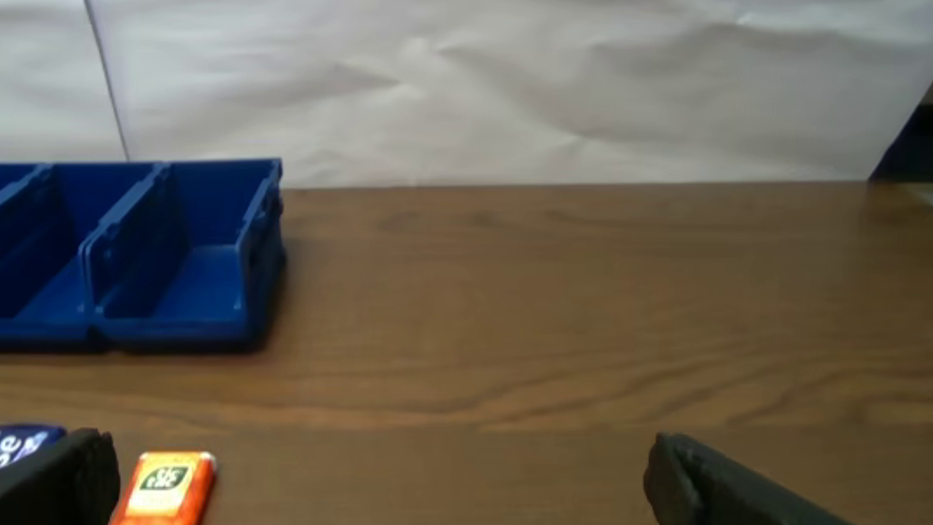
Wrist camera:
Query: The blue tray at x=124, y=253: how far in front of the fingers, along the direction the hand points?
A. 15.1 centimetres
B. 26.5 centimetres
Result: B
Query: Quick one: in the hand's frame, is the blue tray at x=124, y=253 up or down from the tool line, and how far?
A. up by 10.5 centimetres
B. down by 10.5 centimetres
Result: B
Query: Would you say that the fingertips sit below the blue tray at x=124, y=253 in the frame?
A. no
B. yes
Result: B
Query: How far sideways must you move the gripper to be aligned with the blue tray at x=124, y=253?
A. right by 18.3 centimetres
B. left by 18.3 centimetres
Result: B
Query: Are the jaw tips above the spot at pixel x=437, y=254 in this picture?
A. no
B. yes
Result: A
